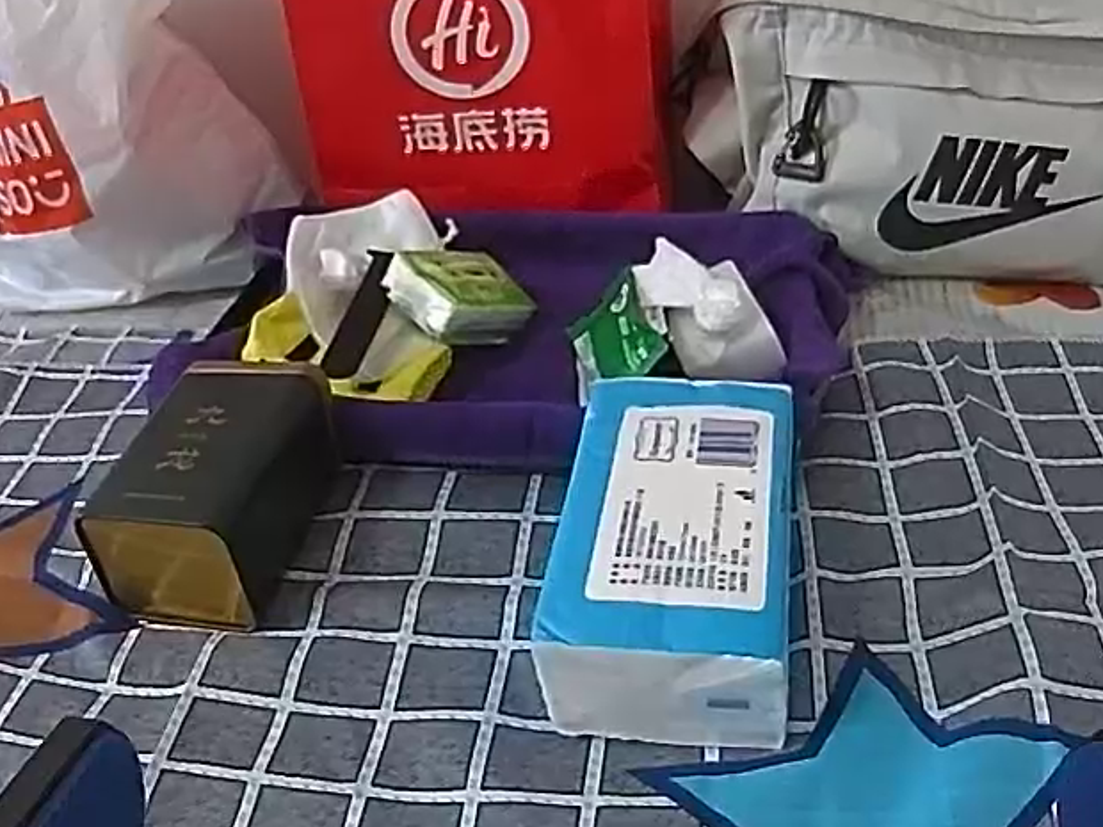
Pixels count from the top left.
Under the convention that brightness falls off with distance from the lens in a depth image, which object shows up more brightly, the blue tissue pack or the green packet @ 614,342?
the blue tissue pack
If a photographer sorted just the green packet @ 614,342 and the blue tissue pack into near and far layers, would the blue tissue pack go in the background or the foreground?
the foreground
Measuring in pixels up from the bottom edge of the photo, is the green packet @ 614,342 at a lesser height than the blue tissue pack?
no
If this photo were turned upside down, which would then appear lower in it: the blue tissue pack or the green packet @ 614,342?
the green packet
